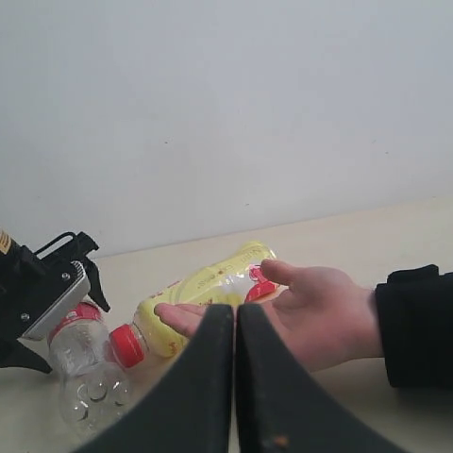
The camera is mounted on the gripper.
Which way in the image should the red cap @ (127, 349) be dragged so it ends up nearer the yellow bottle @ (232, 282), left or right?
Right.
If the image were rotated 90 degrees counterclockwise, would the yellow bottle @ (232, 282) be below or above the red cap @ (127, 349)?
Above.
